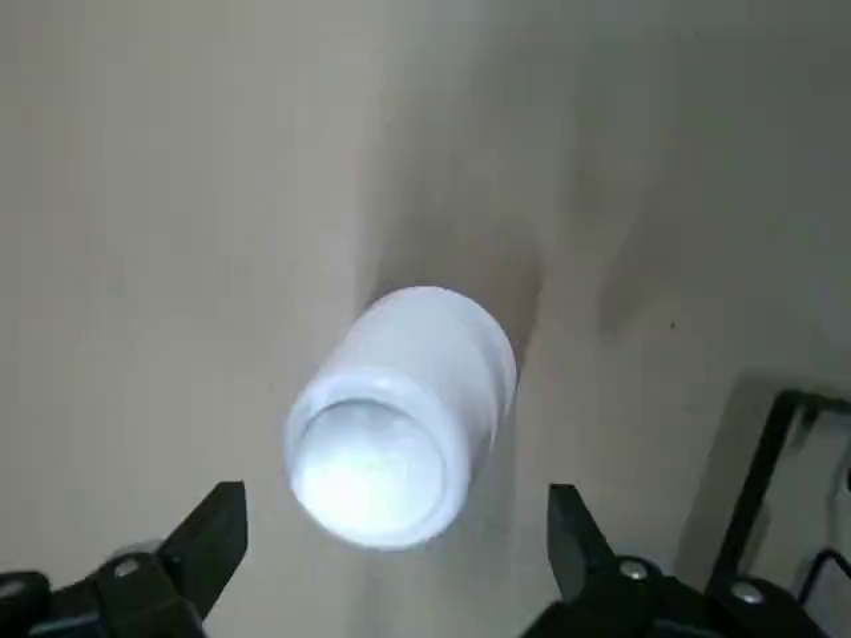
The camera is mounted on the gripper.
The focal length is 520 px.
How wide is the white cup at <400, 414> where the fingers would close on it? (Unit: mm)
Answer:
53 millimetres
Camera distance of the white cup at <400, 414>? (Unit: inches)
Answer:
5.3 inches
